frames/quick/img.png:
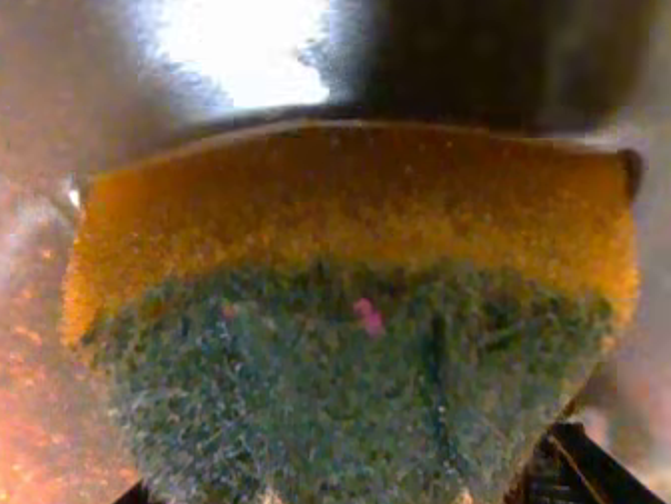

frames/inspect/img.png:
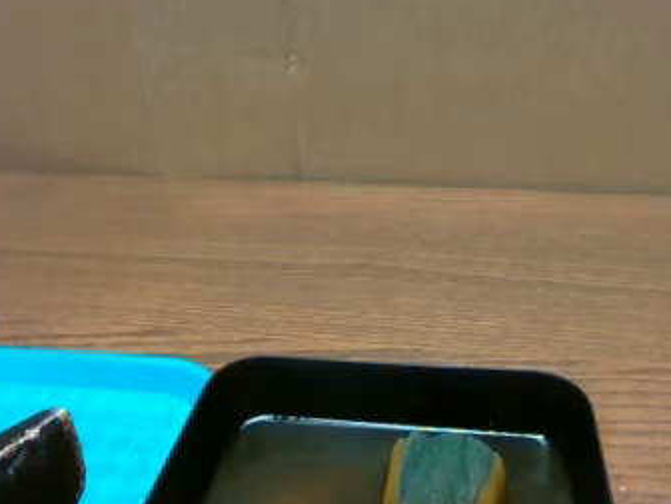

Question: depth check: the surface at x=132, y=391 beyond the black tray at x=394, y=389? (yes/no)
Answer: Yes.

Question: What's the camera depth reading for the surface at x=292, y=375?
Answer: Approximately 34.6 centimeters.

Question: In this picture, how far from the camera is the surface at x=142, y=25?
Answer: Approximately 60.8 centimeters.

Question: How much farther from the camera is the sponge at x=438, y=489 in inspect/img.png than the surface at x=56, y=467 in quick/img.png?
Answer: 17.3 centimeters.

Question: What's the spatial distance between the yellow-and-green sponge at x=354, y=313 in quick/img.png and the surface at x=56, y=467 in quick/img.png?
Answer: Approximately 7.1 centimeters.

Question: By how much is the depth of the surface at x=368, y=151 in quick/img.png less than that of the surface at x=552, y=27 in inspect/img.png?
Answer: 47.1 centimeters.

